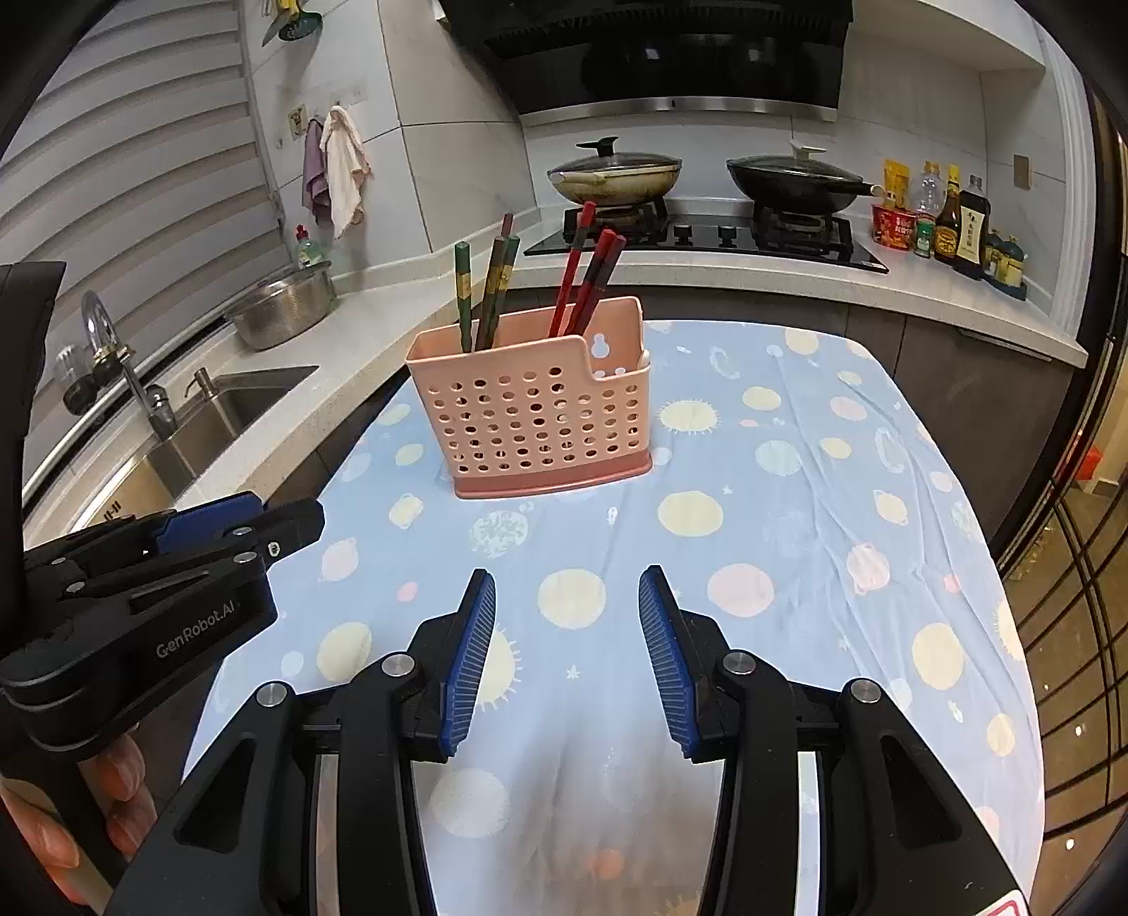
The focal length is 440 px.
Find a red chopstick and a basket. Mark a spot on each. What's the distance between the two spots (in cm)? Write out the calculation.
Red chopstick: pixel (620, 239), depth ≈ 24.6 cm
Basket: pixel (522, 415), depth ≈ 33.7 cm
Difference across the image ≈ 12.2 cm
Depth difference = 33.7 - 24.6 = 9.1 cm
Total distance = sqrt(difference across the image^2 + depth difference^2) = sqrt(12.2^2 + 9.1^2) = 15.2 cm
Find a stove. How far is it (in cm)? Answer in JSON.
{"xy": [773, 233], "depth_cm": 77.1}
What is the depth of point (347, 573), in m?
0.344
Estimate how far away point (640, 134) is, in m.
0.954
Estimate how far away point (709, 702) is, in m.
0.070
